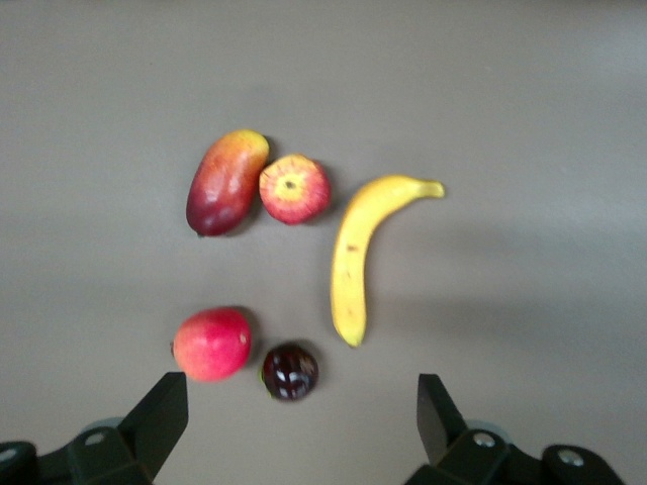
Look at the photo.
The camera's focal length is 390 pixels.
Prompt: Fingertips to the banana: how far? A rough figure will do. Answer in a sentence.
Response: Right now, the banana is 263 mm from the gripper tips.

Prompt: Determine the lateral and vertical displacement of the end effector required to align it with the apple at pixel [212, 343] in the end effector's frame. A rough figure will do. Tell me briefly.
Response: Go 104 mm to the left and 53 mm down.

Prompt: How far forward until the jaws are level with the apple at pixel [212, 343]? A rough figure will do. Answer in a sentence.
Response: Counting only the direction the gripper points, the apple at pixel [212, 343] is ahead of the jaw tips by 222 mm.

